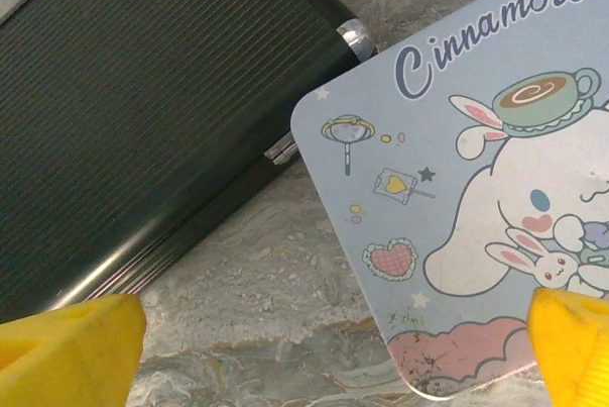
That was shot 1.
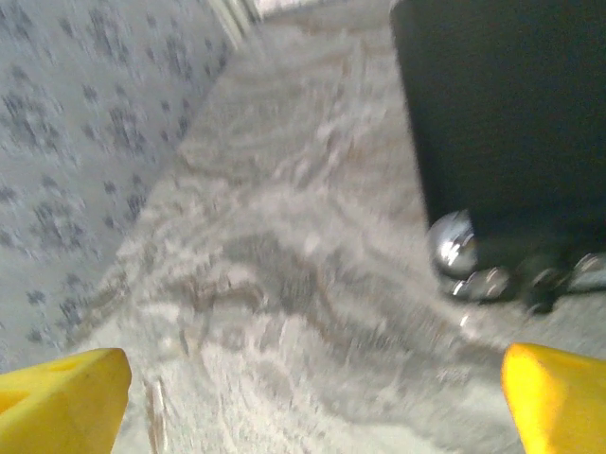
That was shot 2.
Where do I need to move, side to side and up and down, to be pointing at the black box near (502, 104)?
right 0.082 m, up 0.051 m
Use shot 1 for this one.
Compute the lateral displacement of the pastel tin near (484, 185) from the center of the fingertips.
right 0.055 m
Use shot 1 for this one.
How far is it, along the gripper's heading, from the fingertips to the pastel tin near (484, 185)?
about 0.059 m
